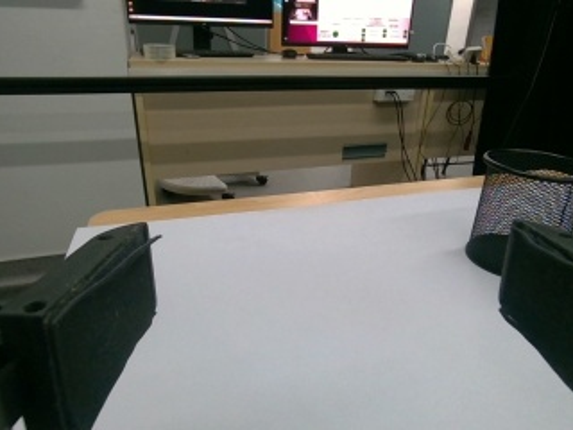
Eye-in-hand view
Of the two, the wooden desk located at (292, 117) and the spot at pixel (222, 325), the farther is the wooden desk located at (292, 117).
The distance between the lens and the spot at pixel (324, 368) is 24.5 centimeters.
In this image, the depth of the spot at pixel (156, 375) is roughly 23.6 centimeters.
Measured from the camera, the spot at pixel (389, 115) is 162.7 centimeters away.
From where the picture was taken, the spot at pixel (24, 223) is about 130.9 centimeters away.
